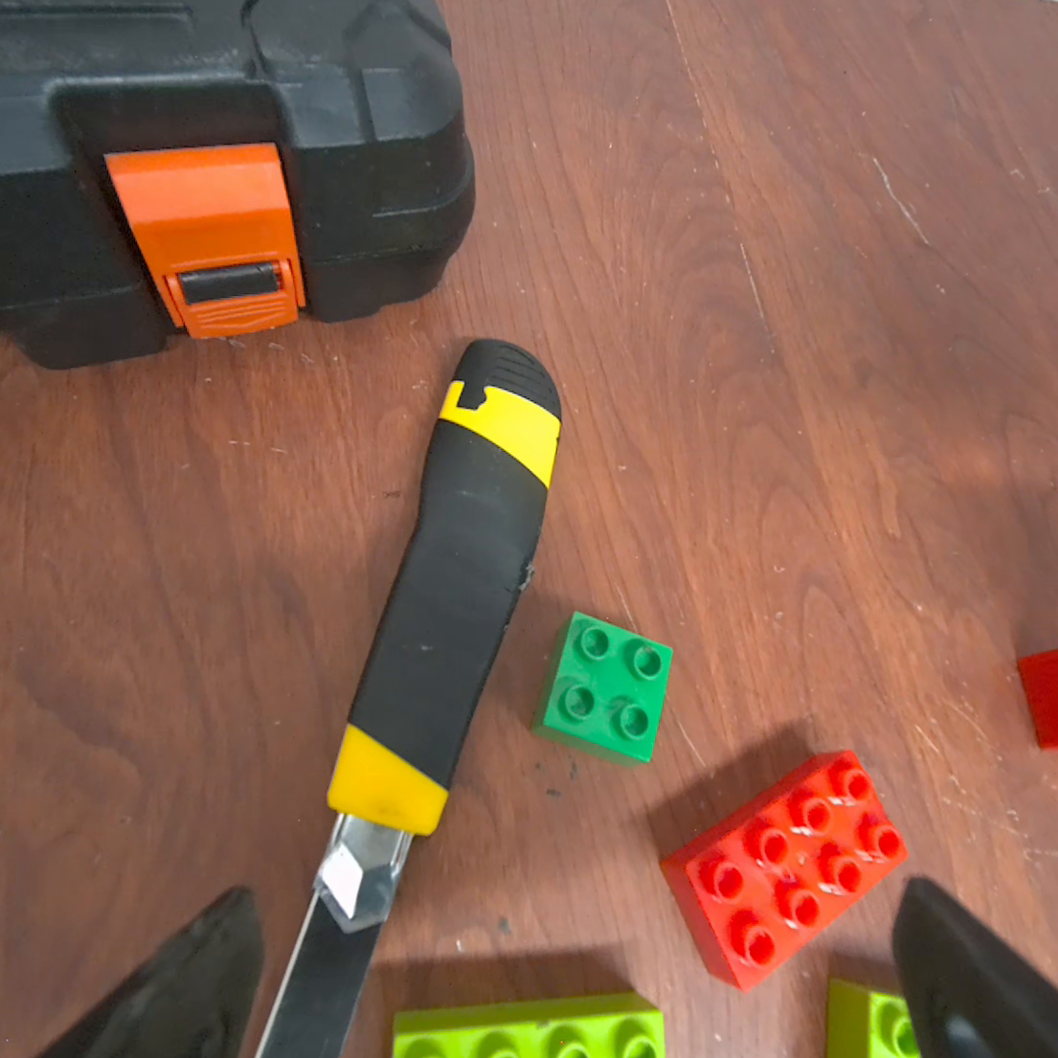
Using screen coordinates where y increases downward, is the dy needed to move a cursor from the lime brick near (530,1046) to the red brick near (782,866) positive or negative? Negative
For the red brick near (782,866) to have a larger x coordinate than the lime brick near (530,1046), which way must the x-axis increase across the image: left or right? Right
To set a cup down as far from the red brick near (782,866) as possible, which side of the image should it go on, right or left? Left
